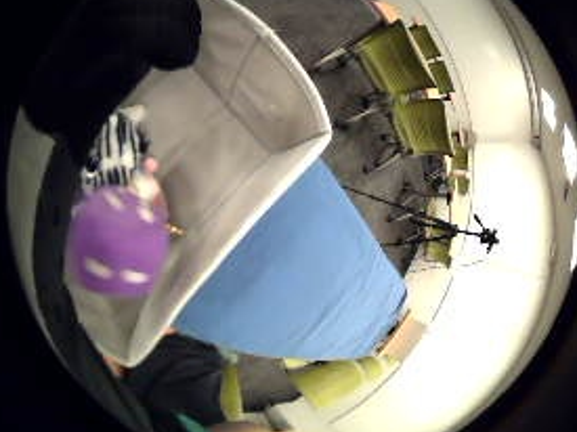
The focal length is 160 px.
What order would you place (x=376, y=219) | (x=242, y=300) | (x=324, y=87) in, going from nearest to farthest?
1. (x=242, y=300)
2. (x=324, y=87)
3. (x=376, y=219)

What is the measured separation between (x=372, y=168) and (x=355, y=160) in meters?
0.208

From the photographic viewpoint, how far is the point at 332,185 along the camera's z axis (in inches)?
12.22

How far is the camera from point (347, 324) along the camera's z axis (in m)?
0.411

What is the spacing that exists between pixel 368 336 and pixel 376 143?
155.2cm

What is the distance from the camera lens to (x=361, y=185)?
51.76 inches

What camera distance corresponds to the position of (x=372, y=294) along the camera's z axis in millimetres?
430

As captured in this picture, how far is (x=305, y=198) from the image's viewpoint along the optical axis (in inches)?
11.47

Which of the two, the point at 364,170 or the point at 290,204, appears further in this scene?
the point at 364,170

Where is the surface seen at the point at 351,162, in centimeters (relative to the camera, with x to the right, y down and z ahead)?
(52.9, -45.1, 123.5)

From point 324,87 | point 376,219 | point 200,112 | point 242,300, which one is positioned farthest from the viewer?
point 376,219

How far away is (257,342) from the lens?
11.93 inches

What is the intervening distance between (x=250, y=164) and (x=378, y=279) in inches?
18.85

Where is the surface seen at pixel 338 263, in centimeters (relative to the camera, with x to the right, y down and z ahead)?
(11.5, 10.9, 34.5)

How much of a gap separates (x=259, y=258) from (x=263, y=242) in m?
0.032

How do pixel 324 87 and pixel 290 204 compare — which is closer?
pixel 290 204

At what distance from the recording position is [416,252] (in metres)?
2.016

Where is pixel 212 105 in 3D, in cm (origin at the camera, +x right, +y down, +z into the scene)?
(-11.9, -17.1, 19.9)

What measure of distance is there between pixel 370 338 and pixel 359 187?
45.31 inches

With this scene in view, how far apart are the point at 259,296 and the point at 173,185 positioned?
245 mm

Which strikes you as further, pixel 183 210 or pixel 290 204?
pixel 290 204

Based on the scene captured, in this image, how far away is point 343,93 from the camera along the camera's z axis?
1095 millimetres

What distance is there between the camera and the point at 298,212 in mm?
291
